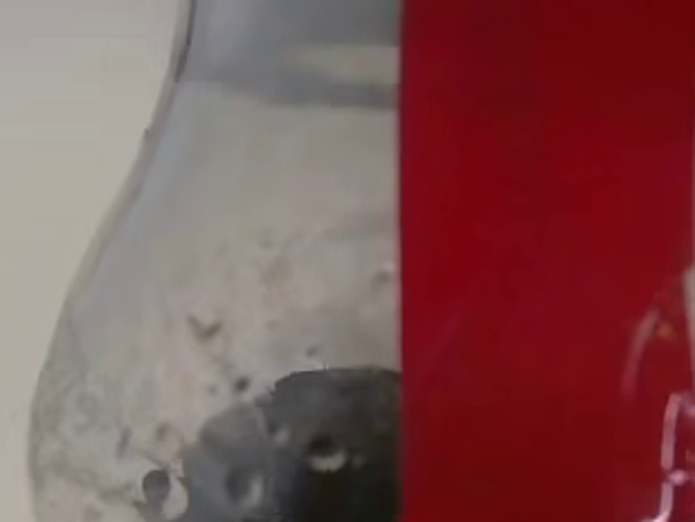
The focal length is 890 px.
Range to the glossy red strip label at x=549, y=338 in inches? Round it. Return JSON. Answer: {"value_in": 3}
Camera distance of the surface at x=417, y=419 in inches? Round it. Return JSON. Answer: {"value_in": 3}
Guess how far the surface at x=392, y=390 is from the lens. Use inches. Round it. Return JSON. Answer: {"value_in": 4}
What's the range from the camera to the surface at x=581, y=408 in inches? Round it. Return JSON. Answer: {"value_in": 3}
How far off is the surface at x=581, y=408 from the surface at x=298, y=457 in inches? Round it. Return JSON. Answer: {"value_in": 1}
